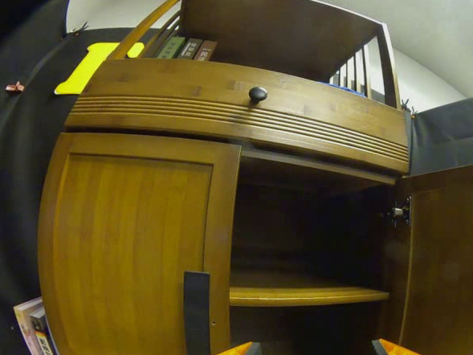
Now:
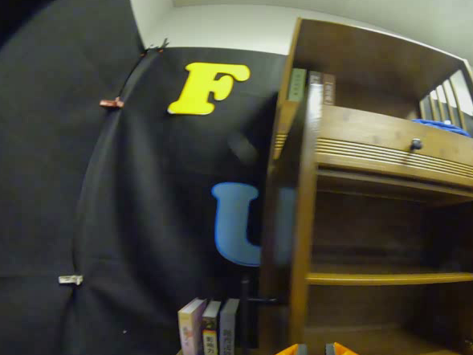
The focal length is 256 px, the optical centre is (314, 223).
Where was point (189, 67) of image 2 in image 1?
[90, 47]
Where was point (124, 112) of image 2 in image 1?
[22, 96]
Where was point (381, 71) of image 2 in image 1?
[279, 38]
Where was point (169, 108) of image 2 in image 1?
[56, 89]
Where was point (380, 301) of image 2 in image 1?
[257, 315]
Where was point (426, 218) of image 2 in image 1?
[313, 213]
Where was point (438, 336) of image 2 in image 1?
out of view
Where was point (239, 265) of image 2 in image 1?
hidden
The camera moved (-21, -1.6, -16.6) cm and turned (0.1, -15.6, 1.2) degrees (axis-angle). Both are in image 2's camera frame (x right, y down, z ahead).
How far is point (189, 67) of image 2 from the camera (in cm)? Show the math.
Same point in image 1: (90, 47)
Lens distortion: too large to triangulate
Depth by eye ≈ 83.2 cm
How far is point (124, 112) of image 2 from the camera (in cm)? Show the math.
Same point in image 1: (22, 96)
Lens distortion: too large to triangulate
Depth by eye ≈ 73.2 cm
